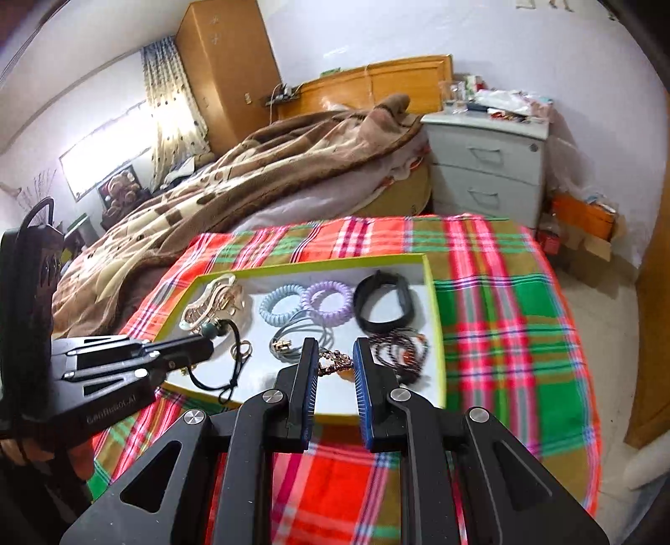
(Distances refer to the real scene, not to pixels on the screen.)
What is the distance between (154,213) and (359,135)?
92.5cm

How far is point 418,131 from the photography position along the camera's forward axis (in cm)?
70.4

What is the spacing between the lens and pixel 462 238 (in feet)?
0.930

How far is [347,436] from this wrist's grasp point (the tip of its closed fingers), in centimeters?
7.7

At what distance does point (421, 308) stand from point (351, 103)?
1.465 meters

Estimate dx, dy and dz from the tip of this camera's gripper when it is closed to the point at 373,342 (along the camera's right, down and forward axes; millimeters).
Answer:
(32, 14, 78)

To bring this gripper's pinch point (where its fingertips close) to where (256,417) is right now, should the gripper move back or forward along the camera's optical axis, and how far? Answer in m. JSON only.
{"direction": "back", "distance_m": 0.063}

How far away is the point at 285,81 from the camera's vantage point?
161.4cm

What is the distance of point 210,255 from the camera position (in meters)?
0.394

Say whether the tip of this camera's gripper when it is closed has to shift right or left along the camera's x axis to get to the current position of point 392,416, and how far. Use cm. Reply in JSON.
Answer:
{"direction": "right", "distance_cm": 1.7}

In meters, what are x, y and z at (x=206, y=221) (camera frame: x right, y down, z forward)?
(-0.299, -0.142, 0.546)

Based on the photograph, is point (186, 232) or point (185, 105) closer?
point (186, 232)

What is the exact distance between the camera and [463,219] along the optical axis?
312 mm

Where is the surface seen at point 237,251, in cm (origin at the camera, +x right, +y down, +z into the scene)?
(-15.0, -4.6, 38.3)

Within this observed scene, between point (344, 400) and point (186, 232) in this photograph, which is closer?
point (344, 400)

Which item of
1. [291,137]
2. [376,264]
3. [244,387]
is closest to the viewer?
[244,387]

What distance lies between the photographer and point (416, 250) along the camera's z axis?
0.282m

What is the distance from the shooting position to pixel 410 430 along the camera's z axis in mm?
61

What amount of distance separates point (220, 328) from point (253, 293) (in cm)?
11.5

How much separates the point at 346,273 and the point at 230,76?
6.790 ft

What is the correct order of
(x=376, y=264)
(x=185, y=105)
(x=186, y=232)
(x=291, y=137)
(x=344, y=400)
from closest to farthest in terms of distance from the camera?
(x=344, y=400) → (x=376, y=264) → (x=186, y=232) → (x=291, y=137) → (x=185, y=105)

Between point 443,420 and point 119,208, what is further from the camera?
point 119,208

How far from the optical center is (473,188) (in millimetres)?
694

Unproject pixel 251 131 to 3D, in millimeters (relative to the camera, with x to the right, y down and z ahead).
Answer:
(-641, -1174, 1704)

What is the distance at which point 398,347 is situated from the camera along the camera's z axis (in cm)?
19.9

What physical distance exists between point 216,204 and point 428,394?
59.3cm

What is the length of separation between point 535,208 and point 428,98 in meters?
0.713
